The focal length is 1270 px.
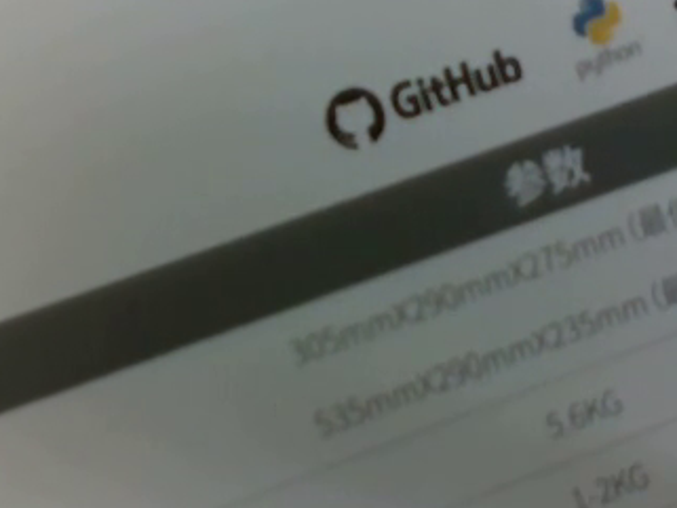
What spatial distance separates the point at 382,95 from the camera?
0.115m

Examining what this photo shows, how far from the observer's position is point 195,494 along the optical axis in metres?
0.109

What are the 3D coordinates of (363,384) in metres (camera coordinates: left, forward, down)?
(-0.002, 0.113, 0.012)

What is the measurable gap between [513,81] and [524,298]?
0.020 m

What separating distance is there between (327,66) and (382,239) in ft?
0.053

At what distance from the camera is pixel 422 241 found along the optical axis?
115mm

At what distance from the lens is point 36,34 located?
0.109 metres

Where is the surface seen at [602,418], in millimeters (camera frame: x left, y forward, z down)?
(-24, 118, 15)

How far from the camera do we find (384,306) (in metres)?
0.114

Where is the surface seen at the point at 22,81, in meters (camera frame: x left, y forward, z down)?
(0.027, 0.109, -0.015)

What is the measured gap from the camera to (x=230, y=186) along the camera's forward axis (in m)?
0.112

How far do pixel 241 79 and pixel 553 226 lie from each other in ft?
0.103

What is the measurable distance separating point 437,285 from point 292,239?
0.014 metres

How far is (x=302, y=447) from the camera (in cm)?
11.1

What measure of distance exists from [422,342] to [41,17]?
0.044 meters

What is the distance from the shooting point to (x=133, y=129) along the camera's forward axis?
0.362 ft

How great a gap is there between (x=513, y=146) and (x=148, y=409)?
0.134 ft

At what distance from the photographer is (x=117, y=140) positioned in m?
0.110
